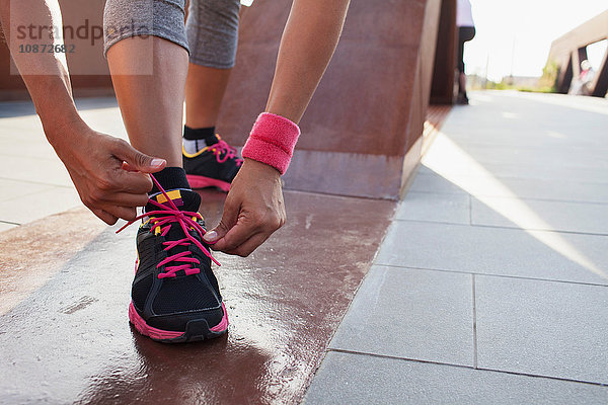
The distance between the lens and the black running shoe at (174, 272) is 88.2 cm.
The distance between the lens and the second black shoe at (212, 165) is 147.5 cm.
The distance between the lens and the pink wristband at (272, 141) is 86.3 cm.
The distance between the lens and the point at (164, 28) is 93.3 cm.
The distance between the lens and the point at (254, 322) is 90.0 cm.
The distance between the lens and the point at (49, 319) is 87.7 cm.
